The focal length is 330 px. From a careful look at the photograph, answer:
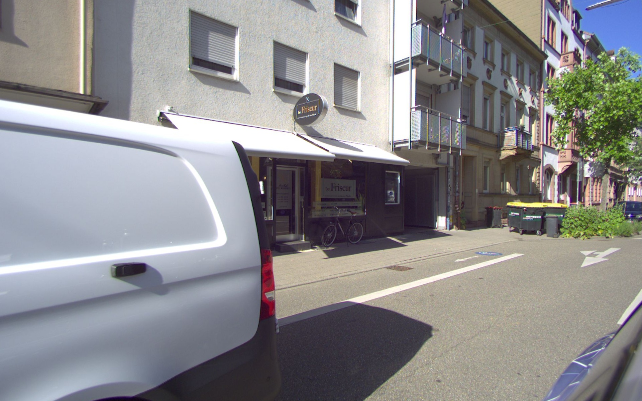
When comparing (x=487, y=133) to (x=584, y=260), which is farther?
(x=487, y=133)

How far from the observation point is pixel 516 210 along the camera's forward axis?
1463 centimetres

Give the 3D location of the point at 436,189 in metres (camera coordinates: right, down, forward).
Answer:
(5.46, -0.30, 15.17)

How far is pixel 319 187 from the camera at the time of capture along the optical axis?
10075mm

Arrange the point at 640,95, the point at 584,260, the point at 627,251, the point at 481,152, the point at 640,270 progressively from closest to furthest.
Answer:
the point at 640,270
the point at 584,260
the point at 627,251
the point at 640,95
the point at 481,152

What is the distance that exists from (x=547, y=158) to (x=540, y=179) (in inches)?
77.9

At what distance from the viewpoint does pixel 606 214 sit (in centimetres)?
1414

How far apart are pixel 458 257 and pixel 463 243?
2534 millimetres

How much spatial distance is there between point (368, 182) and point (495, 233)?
6583 mm

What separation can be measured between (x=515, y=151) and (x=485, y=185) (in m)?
2.49

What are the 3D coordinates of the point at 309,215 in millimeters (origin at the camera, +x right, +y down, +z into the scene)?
(-201, 524, 9761)

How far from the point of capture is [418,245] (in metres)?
10.6

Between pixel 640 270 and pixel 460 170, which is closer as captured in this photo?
pixel 640 270

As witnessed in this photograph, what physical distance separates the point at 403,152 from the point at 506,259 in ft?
18.3

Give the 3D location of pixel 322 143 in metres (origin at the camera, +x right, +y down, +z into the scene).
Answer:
(0.17, -1.36, 8.83)

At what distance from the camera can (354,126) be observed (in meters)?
11.0

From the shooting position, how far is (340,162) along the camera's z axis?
1213 centimetres

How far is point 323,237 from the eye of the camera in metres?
9.62

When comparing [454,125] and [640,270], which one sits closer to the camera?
[640,270]

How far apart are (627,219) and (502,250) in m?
9.54

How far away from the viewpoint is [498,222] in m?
16.5

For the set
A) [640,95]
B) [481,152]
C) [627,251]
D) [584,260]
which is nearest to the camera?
[584,260]

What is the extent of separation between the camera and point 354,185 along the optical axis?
428 inches
